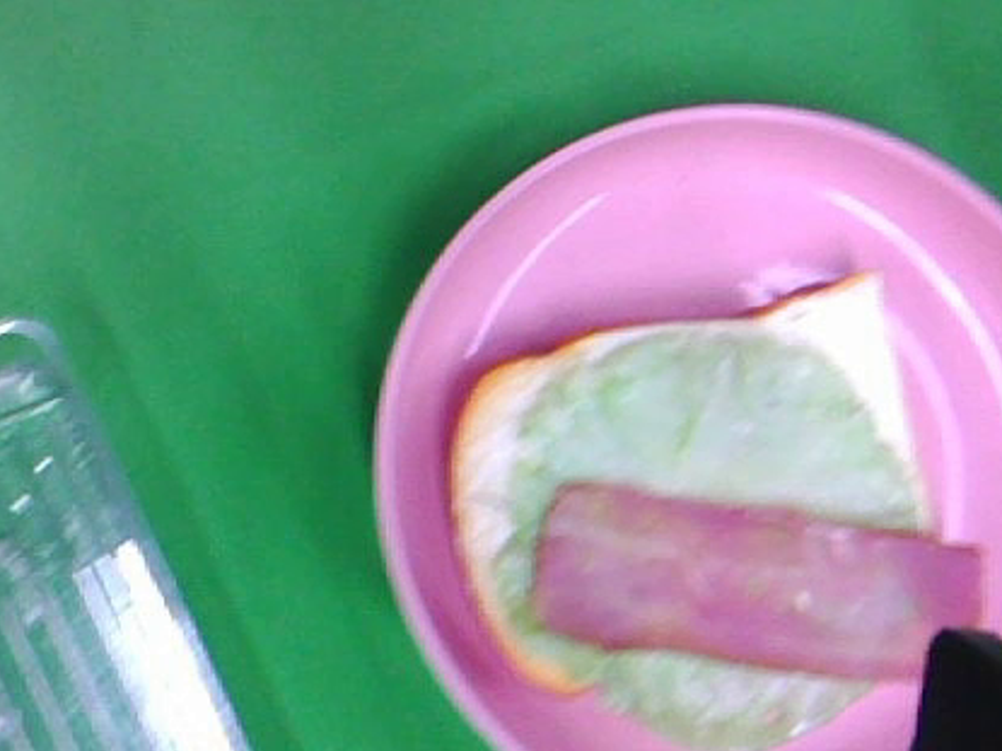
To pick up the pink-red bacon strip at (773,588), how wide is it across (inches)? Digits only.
1.7

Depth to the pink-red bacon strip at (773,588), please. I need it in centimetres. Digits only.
32.6

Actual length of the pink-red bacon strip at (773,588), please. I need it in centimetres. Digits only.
12.4

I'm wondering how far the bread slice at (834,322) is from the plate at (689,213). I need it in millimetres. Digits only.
52

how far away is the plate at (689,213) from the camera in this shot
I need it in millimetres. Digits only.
348

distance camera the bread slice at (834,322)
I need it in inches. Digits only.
13.2

